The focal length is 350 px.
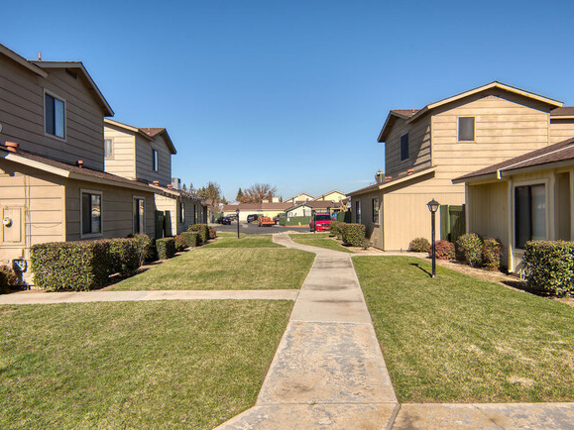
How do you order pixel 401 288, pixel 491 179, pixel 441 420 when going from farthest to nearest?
pixel 491 179, pixel 401 288, pixel 441 420

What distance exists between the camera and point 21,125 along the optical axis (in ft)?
33.2

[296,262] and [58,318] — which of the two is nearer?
[58,318]

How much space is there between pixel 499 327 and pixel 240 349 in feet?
14.0

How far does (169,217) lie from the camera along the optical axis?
20.0m

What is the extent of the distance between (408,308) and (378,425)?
4116 mm

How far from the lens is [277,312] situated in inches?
271

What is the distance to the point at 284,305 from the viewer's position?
739cm

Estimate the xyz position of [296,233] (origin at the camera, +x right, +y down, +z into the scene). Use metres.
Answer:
(0.89, 1.68, 31.97)

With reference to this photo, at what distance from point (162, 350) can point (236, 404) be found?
188cm

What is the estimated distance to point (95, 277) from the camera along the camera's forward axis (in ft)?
30.2

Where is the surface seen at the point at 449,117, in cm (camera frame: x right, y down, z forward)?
(721, -433, 1574)

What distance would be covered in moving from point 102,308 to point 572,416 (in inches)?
300

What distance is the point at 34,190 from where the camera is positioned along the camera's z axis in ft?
30.6

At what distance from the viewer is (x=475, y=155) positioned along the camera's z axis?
15932mm

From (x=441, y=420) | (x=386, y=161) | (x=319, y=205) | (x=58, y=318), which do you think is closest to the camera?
(x=441, y=420)

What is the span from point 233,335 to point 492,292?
244 inches

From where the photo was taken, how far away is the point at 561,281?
25.0 feet

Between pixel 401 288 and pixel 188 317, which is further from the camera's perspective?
pixel 401 288

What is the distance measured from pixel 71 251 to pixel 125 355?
17.3 feet

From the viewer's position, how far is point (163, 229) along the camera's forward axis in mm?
18948

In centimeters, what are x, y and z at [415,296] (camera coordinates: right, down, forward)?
(289, 184, 794)

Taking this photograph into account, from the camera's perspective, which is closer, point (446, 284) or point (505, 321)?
point (505, 321)
